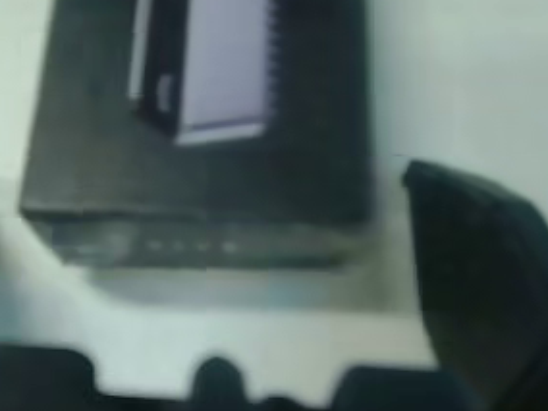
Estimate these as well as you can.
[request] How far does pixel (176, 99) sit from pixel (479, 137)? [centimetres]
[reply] 8 cm
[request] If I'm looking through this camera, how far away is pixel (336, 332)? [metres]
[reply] 0.13 m
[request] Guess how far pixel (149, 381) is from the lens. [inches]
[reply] 5 in
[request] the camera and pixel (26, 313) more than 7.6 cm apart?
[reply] yep
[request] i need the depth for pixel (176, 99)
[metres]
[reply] 0.11 m
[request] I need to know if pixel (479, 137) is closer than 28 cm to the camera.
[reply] yep
